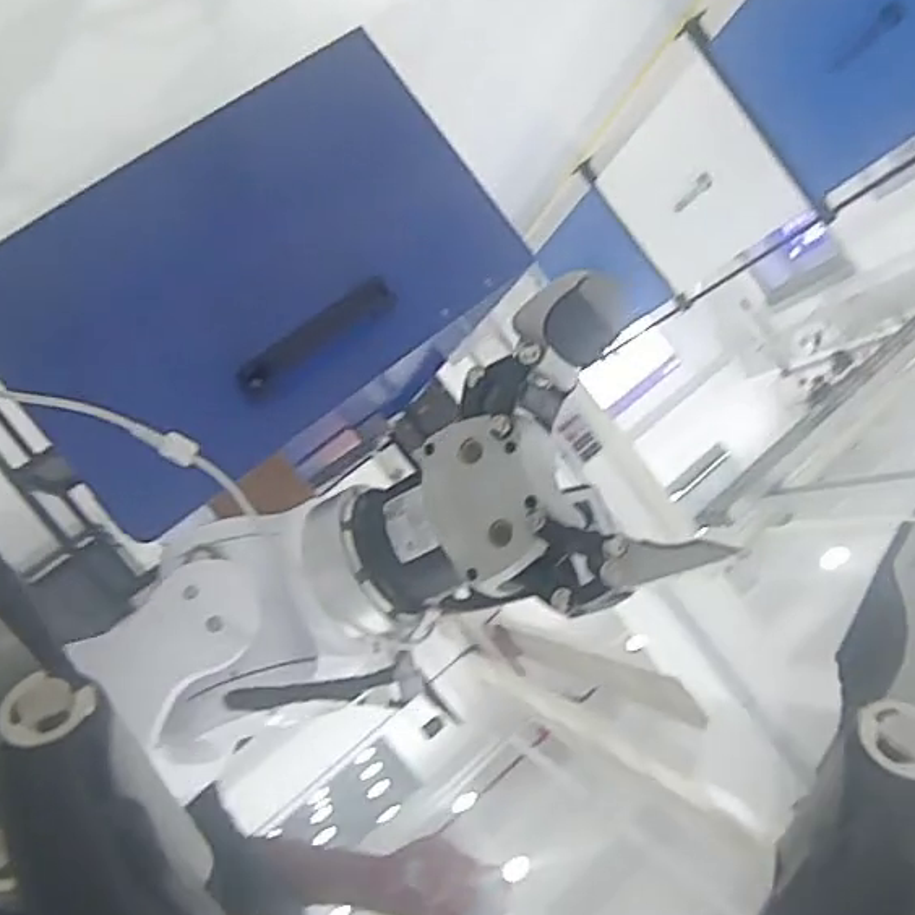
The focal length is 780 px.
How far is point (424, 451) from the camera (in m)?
0.345
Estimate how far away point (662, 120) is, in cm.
425.1
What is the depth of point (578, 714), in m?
7.639
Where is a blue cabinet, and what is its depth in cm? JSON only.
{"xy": [216, 289], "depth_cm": 56.4}
